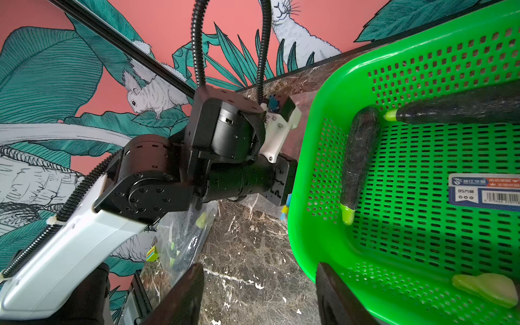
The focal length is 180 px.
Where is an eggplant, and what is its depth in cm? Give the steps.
Pixel: (365, 127)
Opposite edges: (342, 217), (371, 107)
Apparent span = sqrt((371 - 342)**2 + (217 - 107)**2) = 114 px
Real span ~ 15.4 cm
Distance = focal length * real span / apparent span = 180 * 15.4 / 114 = 24.3 cm
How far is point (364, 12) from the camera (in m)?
0.332
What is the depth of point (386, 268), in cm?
21.6
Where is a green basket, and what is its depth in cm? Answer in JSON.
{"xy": [414, 239], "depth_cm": 21.6}
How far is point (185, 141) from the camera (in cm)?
17.5
